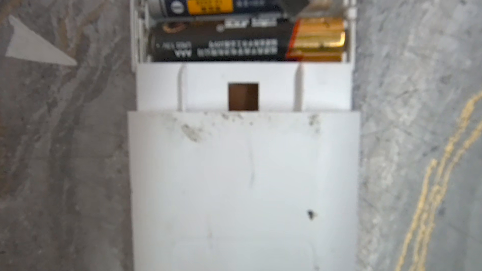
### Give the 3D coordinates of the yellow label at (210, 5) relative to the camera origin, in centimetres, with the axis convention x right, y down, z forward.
(-0.7, -2.8, 7.7)

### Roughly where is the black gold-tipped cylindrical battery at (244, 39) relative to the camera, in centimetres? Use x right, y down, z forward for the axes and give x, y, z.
(0.0, -2.1, 7.6)

